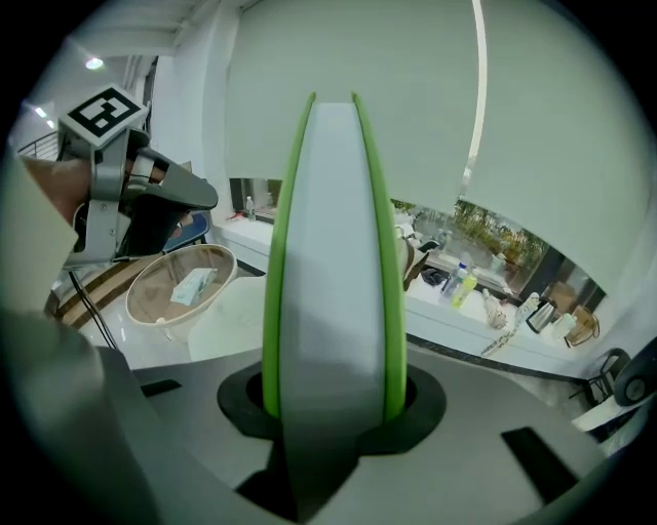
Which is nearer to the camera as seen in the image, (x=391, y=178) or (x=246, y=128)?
(x=391, y=178)

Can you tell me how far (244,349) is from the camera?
1.486ft

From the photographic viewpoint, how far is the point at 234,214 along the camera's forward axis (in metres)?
1.364

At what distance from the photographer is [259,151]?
0.928 meters

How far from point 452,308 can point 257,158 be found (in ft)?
5.172

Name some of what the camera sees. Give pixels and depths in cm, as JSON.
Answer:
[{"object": "book", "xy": [335, 256], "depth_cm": 6.8}]

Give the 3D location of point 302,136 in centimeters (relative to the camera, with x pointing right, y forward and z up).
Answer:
(-1.9, 8.6, 8.4)

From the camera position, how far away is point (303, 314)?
0.206 feet

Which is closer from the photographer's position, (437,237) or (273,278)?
(273,278)

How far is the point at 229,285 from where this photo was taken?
0.563m

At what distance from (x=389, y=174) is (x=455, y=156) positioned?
0.326 meters

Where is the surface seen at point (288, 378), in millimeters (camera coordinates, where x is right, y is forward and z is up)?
(-18, 57, -50)

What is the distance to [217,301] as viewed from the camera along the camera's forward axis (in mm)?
493

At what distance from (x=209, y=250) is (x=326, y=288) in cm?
106.7

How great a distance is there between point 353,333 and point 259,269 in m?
1.290

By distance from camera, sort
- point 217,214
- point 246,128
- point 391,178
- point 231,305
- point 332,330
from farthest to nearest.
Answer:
point 217,214 > point 246,128 > point 391,178 > point 231,305 > point 332,330

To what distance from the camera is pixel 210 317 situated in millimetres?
444

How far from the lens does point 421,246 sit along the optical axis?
1.990 feet
